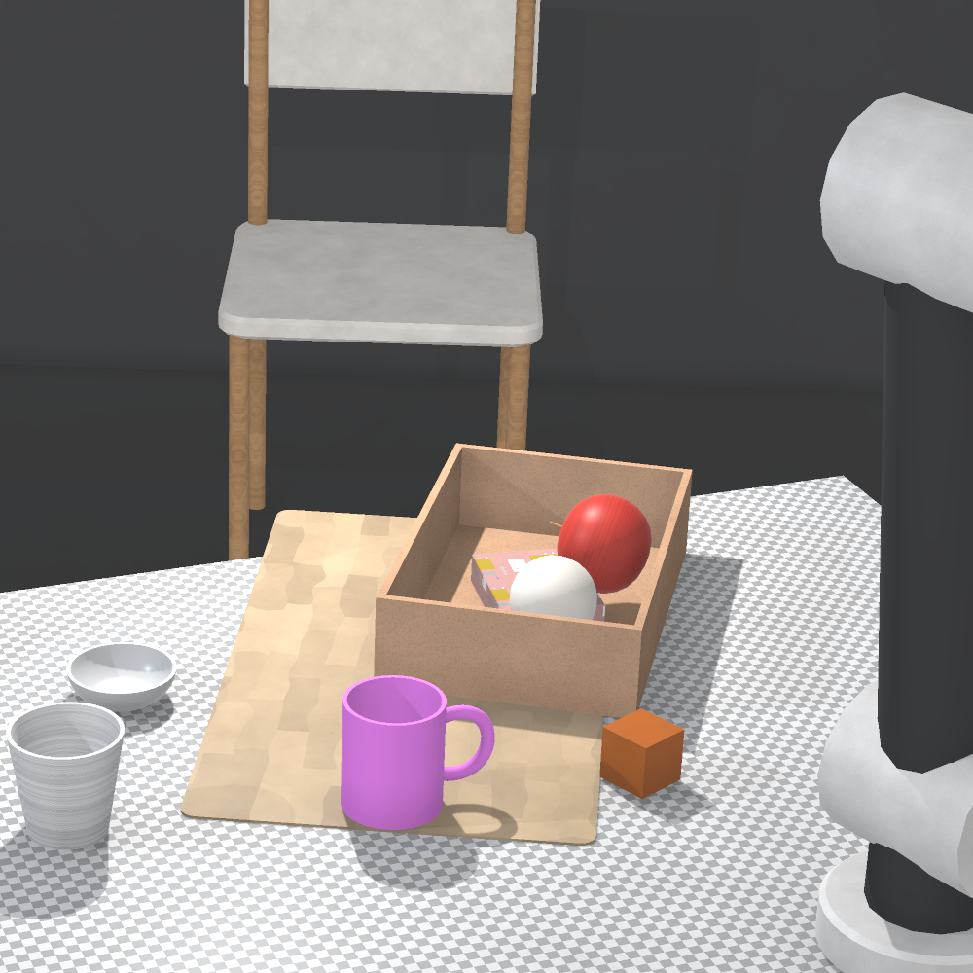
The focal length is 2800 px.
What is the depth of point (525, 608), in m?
2.112
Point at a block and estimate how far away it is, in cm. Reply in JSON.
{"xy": [641, 753], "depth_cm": 196.5}
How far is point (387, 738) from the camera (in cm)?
189.7
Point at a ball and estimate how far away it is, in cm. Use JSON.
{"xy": [555, 589], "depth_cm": 210.5}
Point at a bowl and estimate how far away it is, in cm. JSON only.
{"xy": [122, 674], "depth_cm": 210.5}
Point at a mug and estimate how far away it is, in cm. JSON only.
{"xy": [401, 751], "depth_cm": 190.2}
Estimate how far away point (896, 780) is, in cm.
173.6
